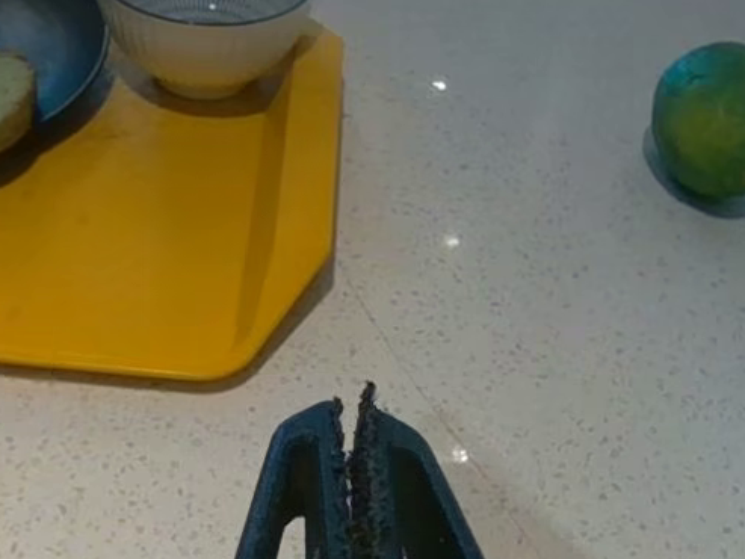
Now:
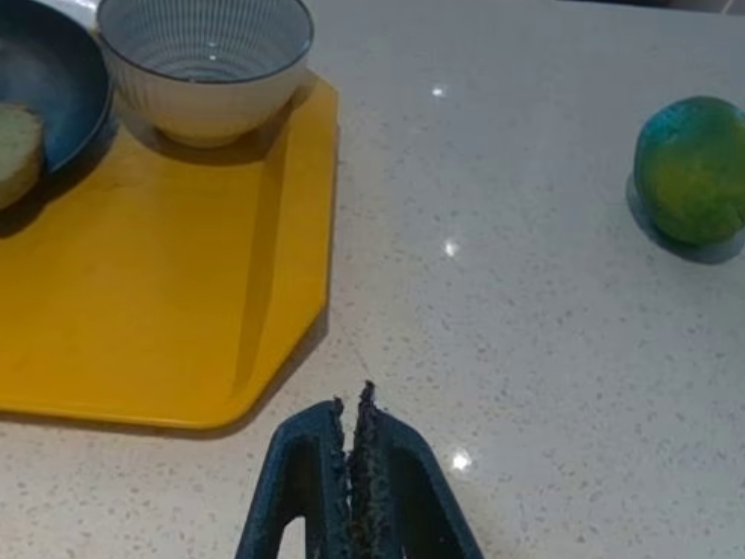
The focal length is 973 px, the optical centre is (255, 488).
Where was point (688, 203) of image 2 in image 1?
[710, 151]
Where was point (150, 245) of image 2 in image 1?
[147, 196]
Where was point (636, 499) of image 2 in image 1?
[660, 455]
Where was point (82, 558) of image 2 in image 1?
[74, 514]
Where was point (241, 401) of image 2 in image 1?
[242, 352]
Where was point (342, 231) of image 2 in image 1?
[347, 184]
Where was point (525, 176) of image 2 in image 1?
[537, 129]
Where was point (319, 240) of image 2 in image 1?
[324, 188]
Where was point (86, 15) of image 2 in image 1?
out of view
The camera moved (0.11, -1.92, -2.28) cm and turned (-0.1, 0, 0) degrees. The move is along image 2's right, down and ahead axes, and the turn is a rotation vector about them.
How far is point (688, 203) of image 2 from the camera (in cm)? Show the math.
In image 1: (710, 151)
Lens distortion: small
Without the rotation = (710, 151) rotated by (0.1, 0, 0) degrees = (710, 149)
Disparity in y = 149 - 203 = -54 px
Pixels from centre = 149 - 488 = -339 px
Depth = (focal length * move down - pixels from centre * move ahead) / disparity = (973 * (-1.92) - (-339) * (-2.28)) / (-54) = (-1868.16 - 772.92) / (-54) = -2641.08 / (-54) = 48.9 cm
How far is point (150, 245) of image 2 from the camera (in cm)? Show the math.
In image 1: (147, 196)
Lens distortion: small
Without the rotation = (147, 196) rotated by (0.1, 0, 0) degrees = (147, 194)
Disparity in y = 194 - 245 = -51 px
Pixels from centre = 194 - 488 = -294 px
Depth = (focal length * move down - pixels from centre * move ahead) / disparity = (973 * (-1.92) - (-294) * (-2.28)) / (-51) = (-1868.16 - 670.32) / (-51) = -2538.48 / (-51) = 49.8 cm
